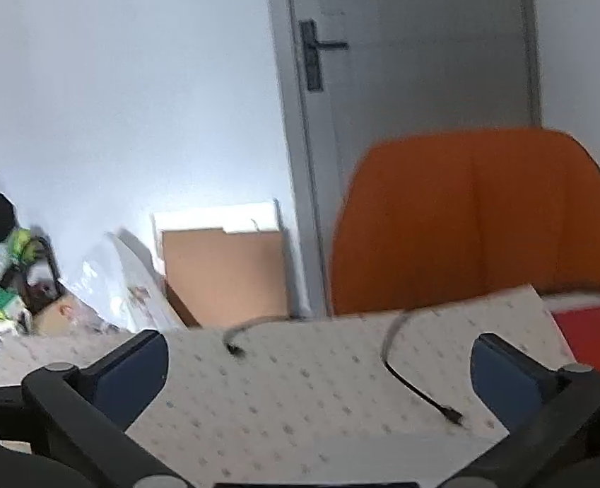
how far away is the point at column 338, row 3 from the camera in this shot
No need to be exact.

1.6 meters.

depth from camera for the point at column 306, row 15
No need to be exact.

1.6 meters.

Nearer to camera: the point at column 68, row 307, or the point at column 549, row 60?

The point at column 549, row 60.

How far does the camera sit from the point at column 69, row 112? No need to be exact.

1.8 meters.

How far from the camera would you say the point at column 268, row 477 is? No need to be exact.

0.4 meters.

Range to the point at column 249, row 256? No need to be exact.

1.8 meters.

